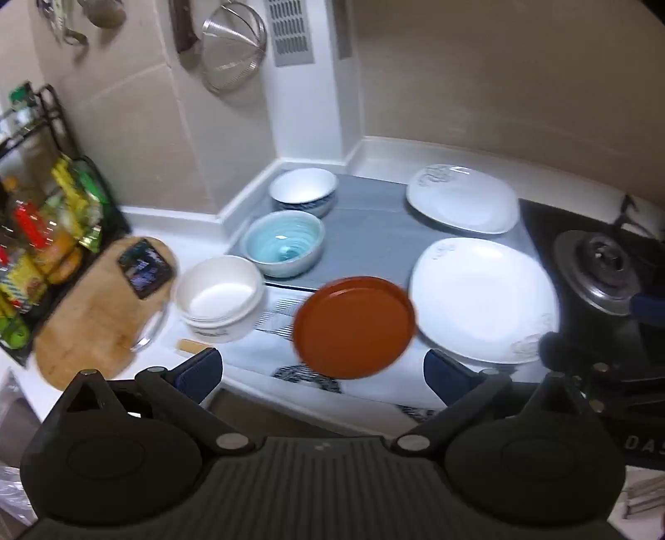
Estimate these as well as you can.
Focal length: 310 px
Q: what's the real distance the surface at <335, 70> to the surface at <393, 353>
a) 22.9 cm b) 11.6 cm c) 45.3 cm
A: c
Q: How far apart, point to point, are the surface at <379, 43> and the surface at <328, 35>?
a) 15.0 cm b) 32.8 cm
A: a
Q: The surface at <318, 142> is how far from the surface at <126, 248>?
a) 162.3 cm b) 84.8 cm c) 44.3 cm d) 23.2 cm
A: c
Q: Please tell me the depth of the surface at <328, 35> as seen from the camera.
a) 39.2 cm b) 18.2 cm c) 8.4 cm
A: a
Q: What distance is the surface at <126, 248> from the camera at?
a) 53.2 cm b) 26.5 cm
A: a
Q: How far is the surface at <379, 43> from where the picture was taken?
a) 47.9 cm b) 87.0 cm c) 26.4 cm d) 158.0 cm
A: a
